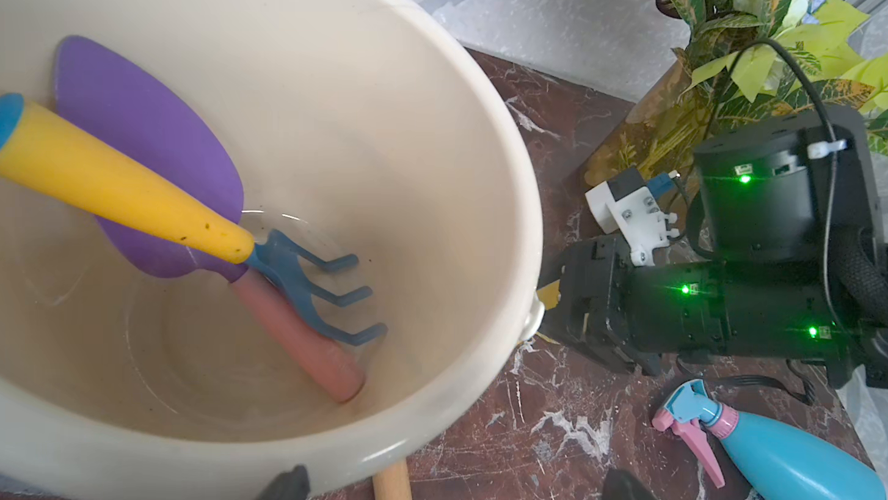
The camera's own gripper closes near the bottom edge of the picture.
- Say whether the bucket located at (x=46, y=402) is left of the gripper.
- Yes.
